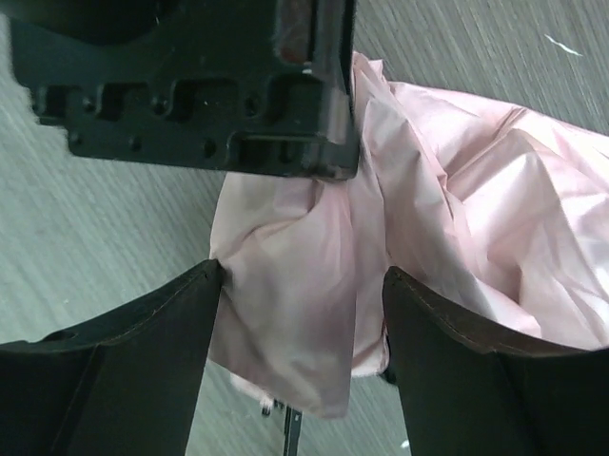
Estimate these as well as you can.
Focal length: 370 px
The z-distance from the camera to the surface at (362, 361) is sixteen centimetres.
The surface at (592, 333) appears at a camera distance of fourteen centimetres.
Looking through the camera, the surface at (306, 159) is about seven centimetres away.
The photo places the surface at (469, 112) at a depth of eighteen centimetres.
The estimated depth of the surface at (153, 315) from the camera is nine centimetres.
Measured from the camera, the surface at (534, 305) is fifteen centimetres away.
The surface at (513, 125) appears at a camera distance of eighteen centimetres.
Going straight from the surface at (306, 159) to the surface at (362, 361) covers eleven centimetres.
